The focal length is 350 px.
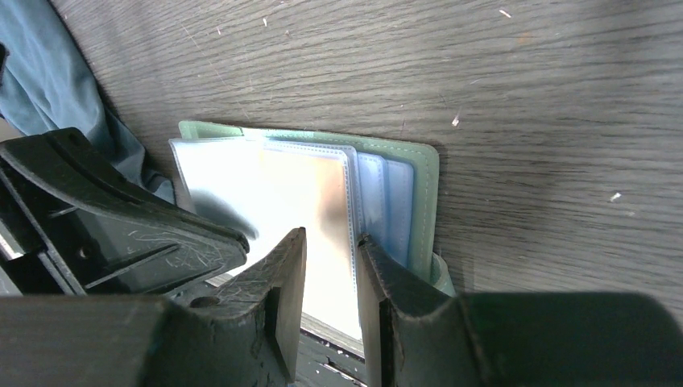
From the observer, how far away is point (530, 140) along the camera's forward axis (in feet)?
0.336

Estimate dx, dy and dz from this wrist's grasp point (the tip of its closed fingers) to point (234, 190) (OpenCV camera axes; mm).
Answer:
(-53, -22, 40)

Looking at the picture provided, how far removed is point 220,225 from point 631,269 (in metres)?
0.178

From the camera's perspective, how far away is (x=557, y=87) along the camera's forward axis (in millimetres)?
94

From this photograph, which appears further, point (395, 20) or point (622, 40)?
point (395, 20)

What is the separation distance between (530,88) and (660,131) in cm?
3.2

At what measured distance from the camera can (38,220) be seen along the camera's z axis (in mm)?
160

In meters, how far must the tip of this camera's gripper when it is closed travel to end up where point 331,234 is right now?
0.008

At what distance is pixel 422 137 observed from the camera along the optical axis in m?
0.124

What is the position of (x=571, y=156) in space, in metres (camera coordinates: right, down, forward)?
(0.066, -0.012, 0.097)

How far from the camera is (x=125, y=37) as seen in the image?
0.230m

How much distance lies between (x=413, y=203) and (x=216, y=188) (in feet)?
0.386

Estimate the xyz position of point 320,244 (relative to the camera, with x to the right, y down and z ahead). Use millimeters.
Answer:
(-8, 22, 164)

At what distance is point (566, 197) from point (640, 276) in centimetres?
2.9

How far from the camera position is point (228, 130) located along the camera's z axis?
0.190 metres

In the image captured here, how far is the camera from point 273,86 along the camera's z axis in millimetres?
161

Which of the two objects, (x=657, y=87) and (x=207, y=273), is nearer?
(x=657, y=87)

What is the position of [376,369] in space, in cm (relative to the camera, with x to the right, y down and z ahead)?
(0.9, 3.8, 7.7)

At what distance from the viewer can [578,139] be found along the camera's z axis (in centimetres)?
9.5

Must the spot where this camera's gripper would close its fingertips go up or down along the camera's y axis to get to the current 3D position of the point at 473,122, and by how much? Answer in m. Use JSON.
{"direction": "up", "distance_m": 0.042}

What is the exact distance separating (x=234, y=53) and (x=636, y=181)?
16.5 centimetres

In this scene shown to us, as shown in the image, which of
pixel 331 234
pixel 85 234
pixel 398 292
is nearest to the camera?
pixel 398 292

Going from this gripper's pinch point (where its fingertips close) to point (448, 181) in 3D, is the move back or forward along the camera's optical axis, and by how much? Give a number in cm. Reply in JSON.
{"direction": "back", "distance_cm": 2.6}

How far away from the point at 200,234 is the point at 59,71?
217mm

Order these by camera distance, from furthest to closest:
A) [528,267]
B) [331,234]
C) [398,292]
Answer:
[331,234] > [528,267] > [398,292]

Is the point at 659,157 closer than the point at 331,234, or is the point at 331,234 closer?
the point at 659,157

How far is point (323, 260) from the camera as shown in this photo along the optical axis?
0.167 m
